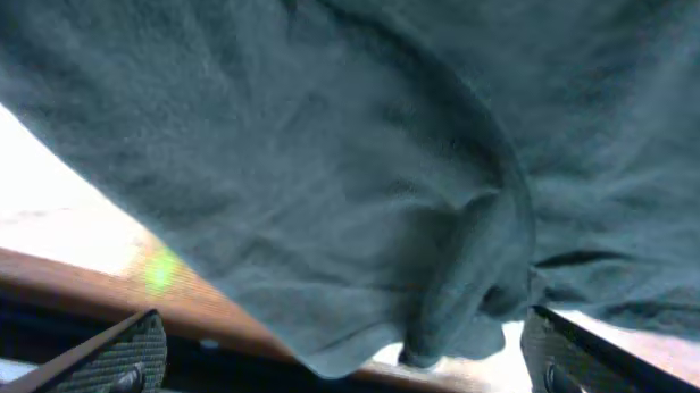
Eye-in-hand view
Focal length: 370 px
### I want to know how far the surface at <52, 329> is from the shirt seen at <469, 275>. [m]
0.205 metres

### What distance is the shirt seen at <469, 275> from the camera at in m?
0.162 metres

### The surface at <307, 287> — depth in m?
0.174 metres

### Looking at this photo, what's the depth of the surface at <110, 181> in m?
0.127 metres

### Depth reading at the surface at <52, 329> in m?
0.182 metres

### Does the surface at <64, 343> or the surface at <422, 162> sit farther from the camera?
The surface at <64, 343>

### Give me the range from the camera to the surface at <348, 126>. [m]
0.127 metres

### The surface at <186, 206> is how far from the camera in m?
0.139 metres

